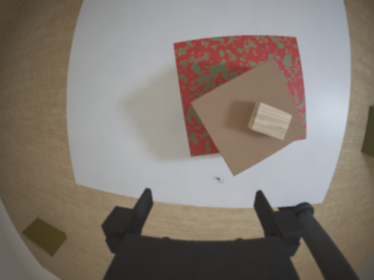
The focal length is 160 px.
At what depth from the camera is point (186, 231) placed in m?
1.219

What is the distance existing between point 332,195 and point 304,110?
1428 mm

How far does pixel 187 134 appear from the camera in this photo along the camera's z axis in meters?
0.331

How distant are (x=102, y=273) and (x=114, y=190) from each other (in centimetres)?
255.2

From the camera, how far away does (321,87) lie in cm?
27.1

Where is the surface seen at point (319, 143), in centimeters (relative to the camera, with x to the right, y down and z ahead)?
(32.1, 0.9, 30.3)

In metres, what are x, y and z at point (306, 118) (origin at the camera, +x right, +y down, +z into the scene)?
(0.266, -0.049, 0.294)

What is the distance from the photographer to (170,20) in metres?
0.275

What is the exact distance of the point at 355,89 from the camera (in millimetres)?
772

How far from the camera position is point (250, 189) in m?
0.349

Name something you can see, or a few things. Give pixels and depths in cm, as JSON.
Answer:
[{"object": "block", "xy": [269, 120], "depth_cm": 19.7}, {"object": "box", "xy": [236, 114], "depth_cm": 22.0}]

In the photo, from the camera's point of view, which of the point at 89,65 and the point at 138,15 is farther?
the point at 89,65

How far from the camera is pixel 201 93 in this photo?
1.010 feet

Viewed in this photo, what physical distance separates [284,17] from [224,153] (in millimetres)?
333

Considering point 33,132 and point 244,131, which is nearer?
point 244,131

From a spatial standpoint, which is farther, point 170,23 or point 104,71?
point 104,71

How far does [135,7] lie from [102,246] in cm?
210.7

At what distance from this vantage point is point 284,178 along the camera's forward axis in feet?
1.096
